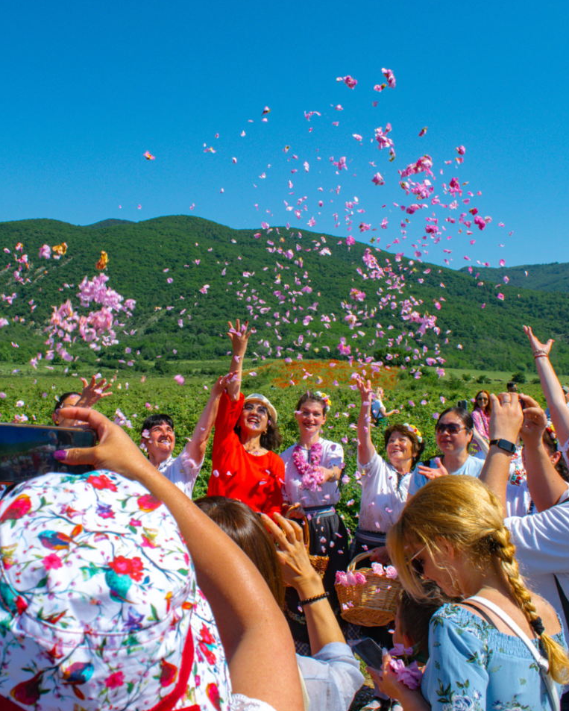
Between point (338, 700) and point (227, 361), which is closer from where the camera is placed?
point (338, 700)

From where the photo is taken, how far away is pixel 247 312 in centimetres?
6624

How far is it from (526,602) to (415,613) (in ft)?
3.21

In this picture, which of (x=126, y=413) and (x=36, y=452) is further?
(x=126, y=413)

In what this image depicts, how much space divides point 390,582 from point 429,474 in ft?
2.87

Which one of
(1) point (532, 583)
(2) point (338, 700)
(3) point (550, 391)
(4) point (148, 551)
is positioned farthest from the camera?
(3) point (550, 391)

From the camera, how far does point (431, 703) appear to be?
5.28ft

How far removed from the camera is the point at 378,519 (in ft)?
14.1

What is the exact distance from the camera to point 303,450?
487 cm

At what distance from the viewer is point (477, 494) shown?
6.12 feet

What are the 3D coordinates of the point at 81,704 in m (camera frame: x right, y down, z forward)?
(-0.27, 0.47, 0.67)

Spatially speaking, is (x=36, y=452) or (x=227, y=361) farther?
(x=227, y=361)

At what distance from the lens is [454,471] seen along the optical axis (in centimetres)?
441

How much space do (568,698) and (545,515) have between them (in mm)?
852

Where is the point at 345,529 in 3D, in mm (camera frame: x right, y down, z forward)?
(582, 1654, 4691)

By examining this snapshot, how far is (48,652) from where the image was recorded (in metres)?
0.64

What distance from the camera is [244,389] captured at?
33.9 metres

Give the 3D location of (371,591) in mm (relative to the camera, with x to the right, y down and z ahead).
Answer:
(615, 1674, 3501)

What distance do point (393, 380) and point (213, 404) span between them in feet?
126

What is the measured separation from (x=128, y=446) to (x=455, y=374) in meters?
51.2

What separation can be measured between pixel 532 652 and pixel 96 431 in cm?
154

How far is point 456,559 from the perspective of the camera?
181 centimetres

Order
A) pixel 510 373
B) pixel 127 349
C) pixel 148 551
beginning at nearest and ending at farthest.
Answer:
pixel 148 551 → pixel 127 349 → pixel 510 373
